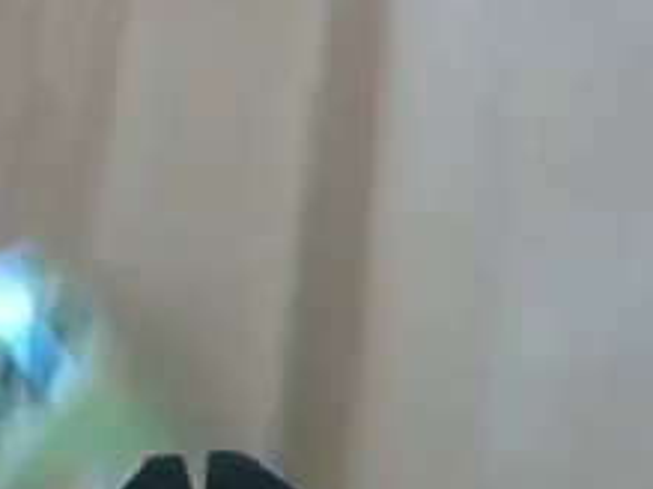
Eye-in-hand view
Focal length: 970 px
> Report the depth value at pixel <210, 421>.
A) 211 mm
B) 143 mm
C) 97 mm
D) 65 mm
A
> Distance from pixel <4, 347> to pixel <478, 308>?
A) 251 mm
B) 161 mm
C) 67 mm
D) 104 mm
D
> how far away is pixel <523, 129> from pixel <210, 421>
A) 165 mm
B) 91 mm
B
